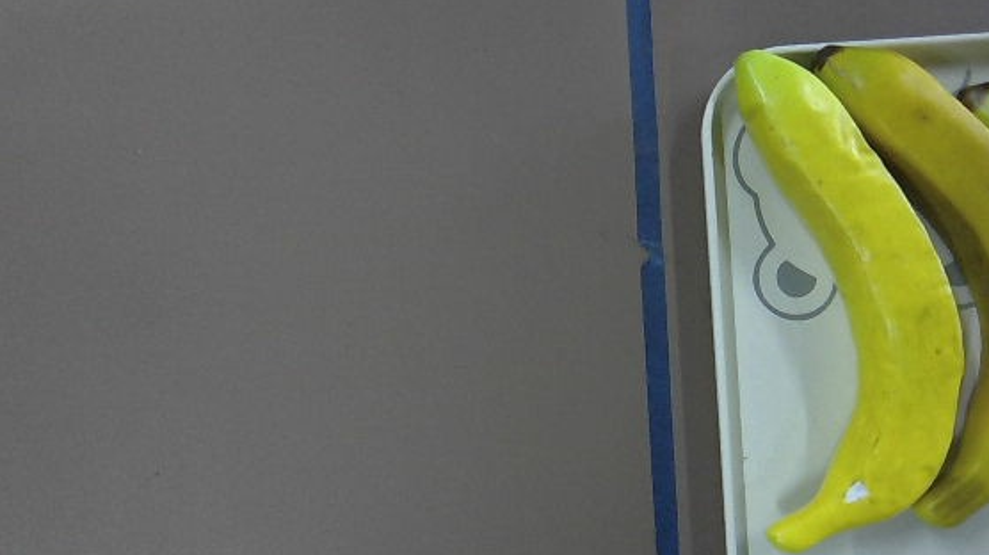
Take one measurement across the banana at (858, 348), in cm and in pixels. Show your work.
Real size ≈ 16.1 cm
Edge pixels: (841, 106), (871, 521)
Size in the image = √((871 − 841)² + (521 − 106)²) = 416 px
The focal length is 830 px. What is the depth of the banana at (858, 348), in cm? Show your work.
Distance from the camera = focal length × real size ÷ size in the image = 830 × 16.1 ÷ 416 = 32.1 cm
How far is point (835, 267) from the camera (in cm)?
33.3
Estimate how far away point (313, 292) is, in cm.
35.2
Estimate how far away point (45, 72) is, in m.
0.35
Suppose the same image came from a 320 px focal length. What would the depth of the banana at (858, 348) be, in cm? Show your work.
Distance from the camera = focal length × real size ÷ size in the image = 320 × 16.1 ÷ 416 = 12.4 cm
